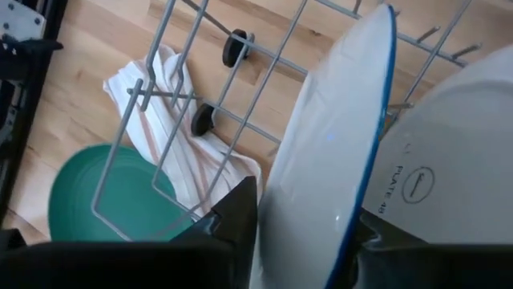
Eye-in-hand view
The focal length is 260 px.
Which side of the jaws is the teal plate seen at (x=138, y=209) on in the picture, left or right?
Left

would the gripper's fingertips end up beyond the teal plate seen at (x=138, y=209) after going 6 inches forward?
No

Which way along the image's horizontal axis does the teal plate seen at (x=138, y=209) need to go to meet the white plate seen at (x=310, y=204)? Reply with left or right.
Right

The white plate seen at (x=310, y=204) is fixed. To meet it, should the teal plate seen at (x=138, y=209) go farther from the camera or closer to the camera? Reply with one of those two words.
Closer

